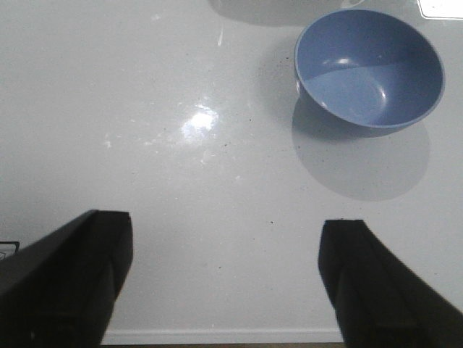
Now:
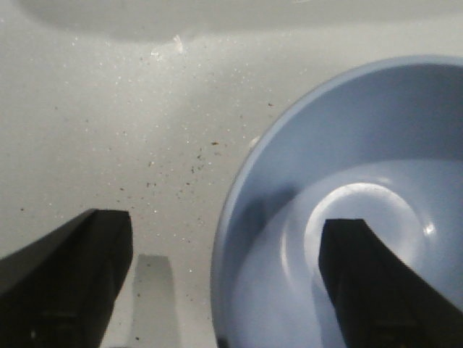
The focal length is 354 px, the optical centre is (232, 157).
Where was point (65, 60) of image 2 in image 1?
[230, 27]
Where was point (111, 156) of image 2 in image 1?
[245, 58]
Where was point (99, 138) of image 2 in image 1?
[241, 52]
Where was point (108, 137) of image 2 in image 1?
[244, 52]
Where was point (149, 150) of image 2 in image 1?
[260, 58]
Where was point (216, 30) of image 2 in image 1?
[290, 23]
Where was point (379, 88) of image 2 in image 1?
[352, 23]
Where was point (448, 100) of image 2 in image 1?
[377, 31]
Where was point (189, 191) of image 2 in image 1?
[276, 74]
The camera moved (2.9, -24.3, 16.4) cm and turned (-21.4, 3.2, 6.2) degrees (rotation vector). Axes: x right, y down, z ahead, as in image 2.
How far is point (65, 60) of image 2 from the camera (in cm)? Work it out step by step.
In image 1: (230, 27)
Lens distortion: small
Corrected for the turn = (230, 27) rotated by (21.4, -3.2, -6.2) degrees = (181, -155)
Shift in y = -155 - 60 = -215 px
Pixels from centre = -155 - 157 = -312 px
Depth = (focal length × move down - pixels from centre × move ahead) / shift = (354 × (-24.3) - (-312) × 16.4) / (-215) = (-8602.2 - (-5116.8)) / (-215) = -3485.4 / (-215) = 16.2 cm
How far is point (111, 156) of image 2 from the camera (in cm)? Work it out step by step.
In image 1: (245, 58)
Lens distortion: small
Corrected for the turn = (245, 58) rotated by (21.4, -3.2, -6.2) degrees = (204, -110)
Shift in y = -110 - 156 = -266 px
Pixels from centre = -110 - 157 = -267 px
Depth = (focal length × move down - pixels from centre × move ahead) / shift = (354 × (-24.3) - (-267) × 16.4) / (-266) = (-8602.2 - (-4378.8)) / (-266) = -4223.4 / (-266) = 15.9 cm
